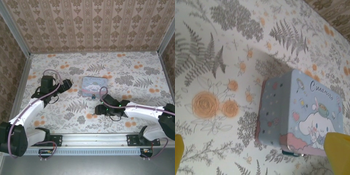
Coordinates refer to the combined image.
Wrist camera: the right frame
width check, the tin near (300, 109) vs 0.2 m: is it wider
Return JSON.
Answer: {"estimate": false}
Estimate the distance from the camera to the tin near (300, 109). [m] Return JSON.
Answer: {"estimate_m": 0.221}
